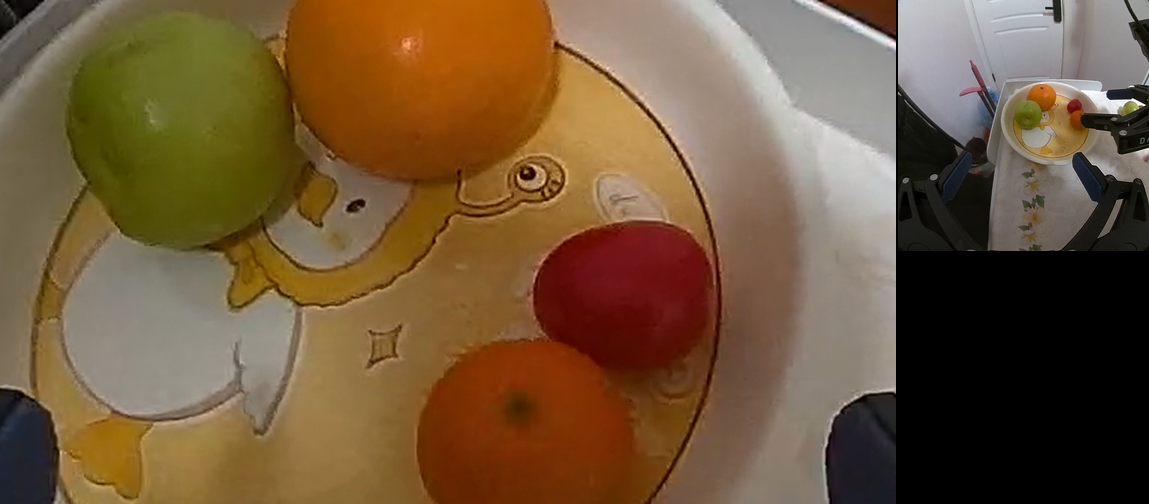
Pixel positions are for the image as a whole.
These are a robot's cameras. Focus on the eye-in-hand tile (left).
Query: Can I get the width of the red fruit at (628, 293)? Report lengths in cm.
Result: 3.5 centimetres
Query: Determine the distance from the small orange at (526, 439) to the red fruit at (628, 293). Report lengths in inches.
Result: 1.4 inches
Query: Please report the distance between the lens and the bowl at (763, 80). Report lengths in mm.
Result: 182 millimetres
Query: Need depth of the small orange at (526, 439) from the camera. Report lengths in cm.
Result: 14.8 centimetres
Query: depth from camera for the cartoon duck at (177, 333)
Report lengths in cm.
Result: 20.5 centimetres
